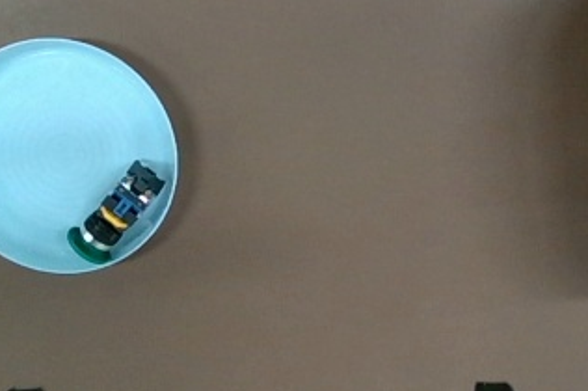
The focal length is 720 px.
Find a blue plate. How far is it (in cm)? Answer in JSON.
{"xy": [51, 118], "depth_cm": 56.5}
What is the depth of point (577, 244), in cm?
57.5
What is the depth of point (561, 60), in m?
0.550
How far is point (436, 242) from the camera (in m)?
0.577
